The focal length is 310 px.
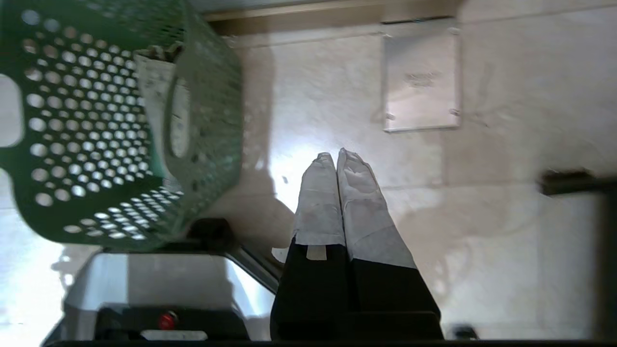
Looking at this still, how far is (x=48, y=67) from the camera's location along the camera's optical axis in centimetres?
49.3

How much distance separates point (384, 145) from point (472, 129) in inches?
7.45

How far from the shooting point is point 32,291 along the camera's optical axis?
0.873m

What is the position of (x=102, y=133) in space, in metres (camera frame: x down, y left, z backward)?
(-0.087, 0.410, -0.608)

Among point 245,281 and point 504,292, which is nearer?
point 245,281

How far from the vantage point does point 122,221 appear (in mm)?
548

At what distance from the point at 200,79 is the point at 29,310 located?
940 millimetres

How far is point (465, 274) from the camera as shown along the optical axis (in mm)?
702

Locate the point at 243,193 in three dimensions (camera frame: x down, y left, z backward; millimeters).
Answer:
(38, 163, -756)

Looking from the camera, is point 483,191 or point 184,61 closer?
point 184,61

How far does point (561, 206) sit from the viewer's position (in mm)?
664

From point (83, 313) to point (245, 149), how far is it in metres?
0.436

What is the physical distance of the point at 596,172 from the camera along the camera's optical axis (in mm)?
646

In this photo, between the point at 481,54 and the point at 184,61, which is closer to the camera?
the point at 184,61

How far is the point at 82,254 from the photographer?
831 mm

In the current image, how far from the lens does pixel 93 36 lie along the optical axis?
0.554 meters

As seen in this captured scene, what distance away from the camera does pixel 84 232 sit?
49.9cm

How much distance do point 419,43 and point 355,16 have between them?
0.482ft

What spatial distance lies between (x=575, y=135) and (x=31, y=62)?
0.997 metres

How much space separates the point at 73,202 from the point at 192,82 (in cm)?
33.2

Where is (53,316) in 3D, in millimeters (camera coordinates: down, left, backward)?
(395, 732, -881)
